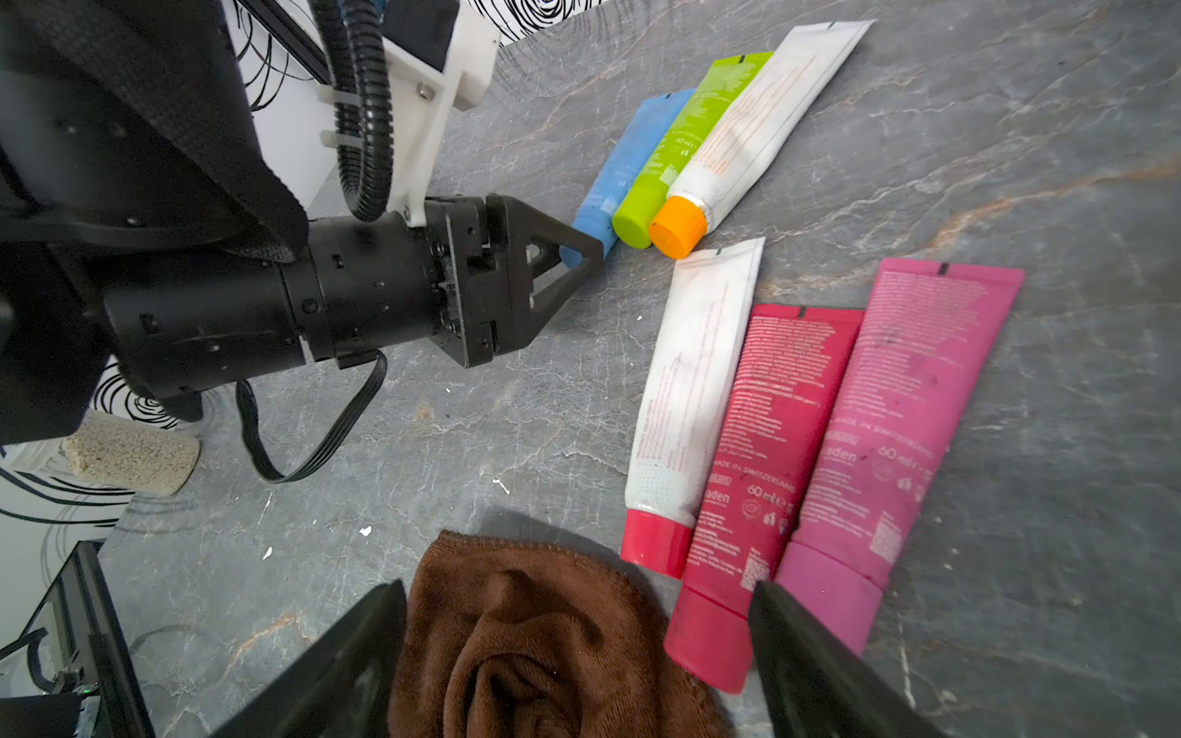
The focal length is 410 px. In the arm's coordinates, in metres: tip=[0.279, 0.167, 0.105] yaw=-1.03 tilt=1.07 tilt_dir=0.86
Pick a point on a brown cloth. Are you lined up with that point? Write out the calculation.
Brown cloth: at (535, 634)
Spot straight below the gripper: (681, 611)
Gap right in the image ≈ -0.068 m
Gap up in the image ≈ -0.008 m
Image right, in the arm's axes = (cos(yaw), sin(yaw)) = (cos(-1.03), sin(-1.03)) = (0.515, -0.857)
Image up, in the arm's axes = (-sin(yaw), cos(yaw)) = (0.857, 0.515)
Move = gap right × image right + gap up × image up = -0.068 × (0.515, -0.857) + (-0.008) × (0.857, 0.515) = (-0.042, 0.054) m
Target = tip + move = (0.279, 0.167) + (-0.042, 0.054) = (0.237, 0.221) m
Length of the move = √((-0.042)² + 0.054²) = 0.068 m
Lined up (within 0.02 m)? 0.068 ≥ 0.02, so no
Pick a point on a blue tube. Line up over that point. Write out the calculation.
Blue tube: at (658, 111)
Spot straight below the gripper: (681, 611)
Gap right in the image ≈ 0.014 m (as if seen from straight overhead; perspective puts the point's pixel left of the landing spot)
Gap up in the image ≈ 0.290 m
Image right, in the arm's axes = (cos(yaw), sin(yaw)) = (cos(-1.03), sin(-1.03)) = (0.515, -0.857)
Image up, in the arm's axes = (-sin(yaw), cos(yaw)) = (0.857, 0.515)
Move = gap right × image right + gap up × image up = 0.014 × (0.515, -0.857) + 0.290 × (0.857, 0.515) = (0.256, 0.137) m
Target = tip + move = (0.279, 0.167) + (0.256, 0.137) = (0.535, 0.304) m
Length of the move = √(0.256² + 0.137²) = 0.290 m
Lined up to begin with (within 0.02 m)? 0.290 ≥ 0.02, so no
